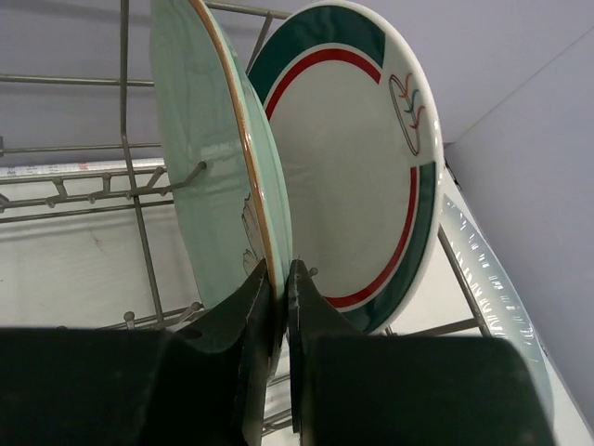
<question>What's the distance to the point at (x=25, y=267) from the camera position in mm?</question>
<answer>Depth: 257 mm.</answer>
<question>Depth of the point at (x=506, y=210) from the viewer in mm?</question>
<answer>Close to 501 mm.</answer>
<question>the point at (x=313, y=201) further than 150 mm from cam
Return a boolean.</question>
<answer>true</answer>
